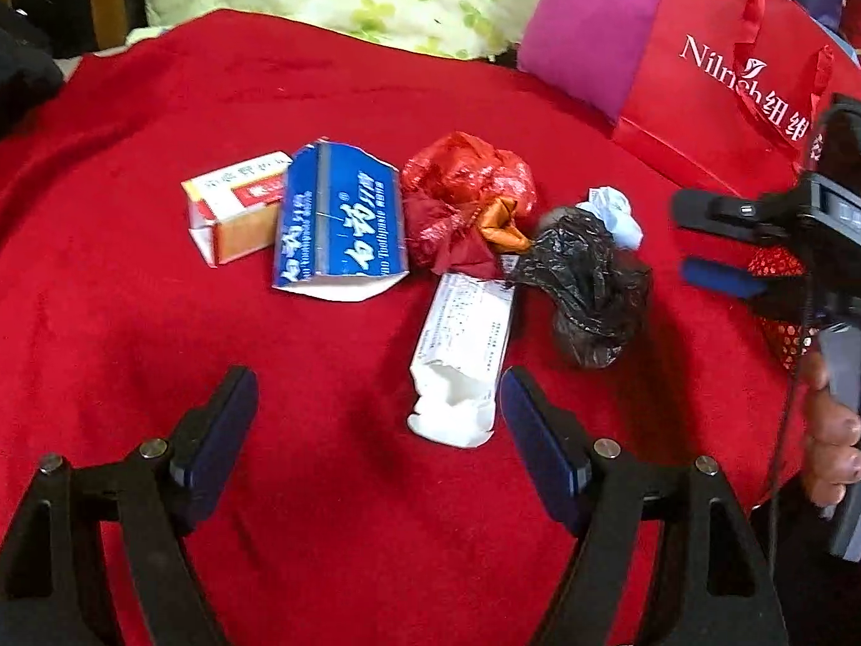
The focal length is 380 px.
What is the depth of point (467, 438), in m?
0.165
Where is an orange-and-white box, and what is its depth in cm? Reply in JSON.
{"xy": [233, 215], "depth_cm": 22.5}
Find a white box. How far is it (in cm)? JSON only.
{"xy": [465, 359], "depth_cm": 17.3}
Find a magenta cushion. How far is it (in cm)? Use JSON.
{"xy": [590, 22], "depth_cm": 45.3}
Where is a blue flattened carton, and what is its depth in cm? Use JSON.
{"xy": [337, 222], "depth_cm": 20.9}
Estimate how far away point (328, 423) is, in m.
0.181
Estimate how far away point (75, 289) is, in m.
0.218
